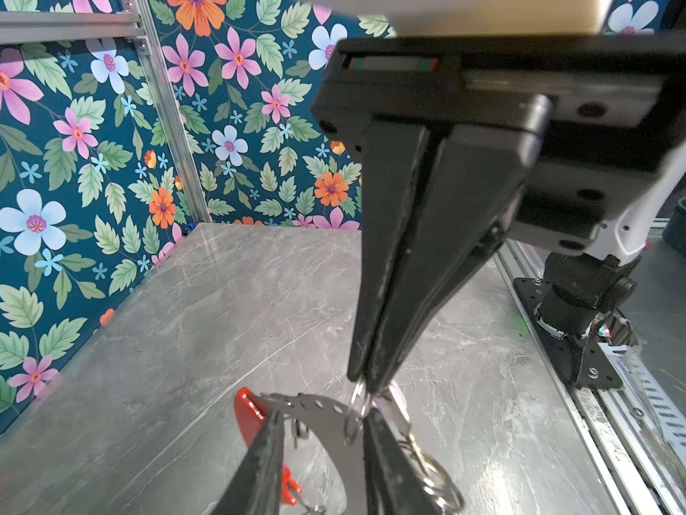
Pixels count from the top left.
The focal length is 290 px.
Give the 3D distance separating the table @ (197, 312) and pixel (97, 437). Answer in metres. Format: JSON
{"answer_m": 0.205}
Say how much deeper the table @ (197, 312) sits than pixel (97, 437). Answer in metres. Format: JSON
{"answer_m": 0.159}
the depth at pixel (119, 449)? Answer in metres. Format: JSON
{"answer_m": 0.333}
